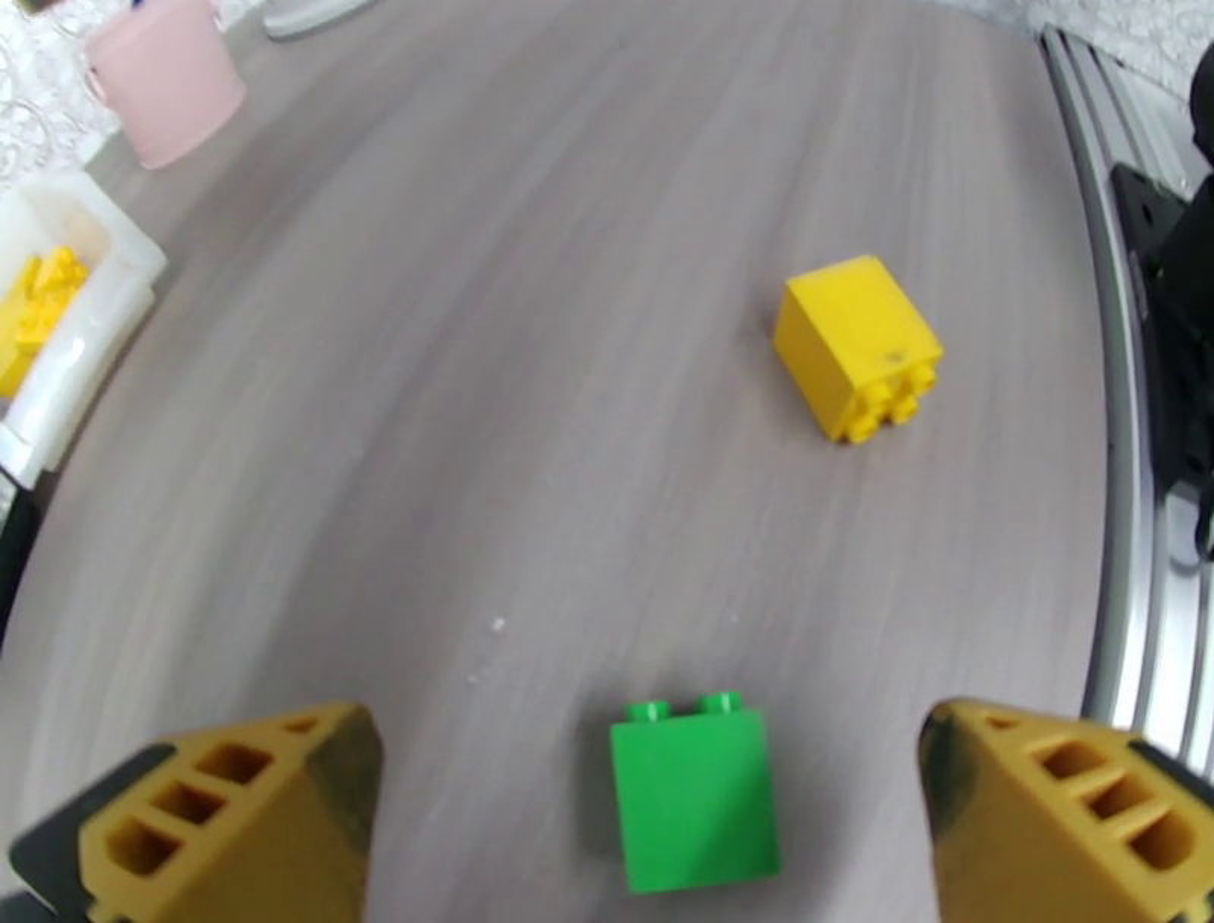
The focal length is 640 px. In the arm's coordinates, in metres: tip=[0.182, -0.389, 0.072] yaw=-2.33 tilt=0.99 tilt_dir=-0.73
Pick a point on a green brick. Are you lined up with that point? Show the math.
Green brick: pixel (697, 812)
Where the gripper would land if lowered straight down: (655, 755)
Offset right in the image ~ 0.008 m
Offset up in the image ~ -0.013 m
Image right, in the arm's axes = (cos(yaw), sin(yaw)) = (cos(-2.33), sin(-2.33)) = (-0.688, -0.725)
Image up, in the arm's axes = (-sin(yaw), cos(yaw)) = (0.725, -0.688)
Move = offset right * image right + offset up * image up = 0.008 * (-0.688, -0.725) + (-0.013) * (0.725, -0.688) = (-0.015, 0.003) m
Target = tip + move = (0.182, -0.389) + (-0.015, 0.003) = (0.167, -0.386) m
Distance to move = sqrt((-0.015)**2 + 0.003**2) = 0.015 m
Lined up (within 0.02 m)? 0.015 < 0.02, so yes
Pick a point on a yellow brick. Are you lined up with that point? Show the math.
Yellow brick: pixel (855, 348)
Where the gripper would land if lowered straight down: (655, 755)
Offset right in the image ~ 0.053 m
Offset up in the image ~ 0.096 m
Image right, in the arm's axes = (cos(yaw), sin(yaw)) = (cos(-2.33), sin(-2.33)) = (-0.688, -0.725)
Image up, in the arm's axes = (-sin(yaw), cos(yaw)) = (0.725, -0.688)
Move = offset right * image right + offset up * image up = 0.053 * (-0.688, -0.725) + 0.096 * (0.725, -0.688) = (0.033, -0.104) m
Target = tip + move = (0.182, -0.389) + (0.033, -0.104) = (0.215, -0.493) m
Distance to move = sqrt(0.033**2 + (-0.104)**2) = 0.109 m
Lined up (within 0.02 m)? 0.109 >= 0.02, so no
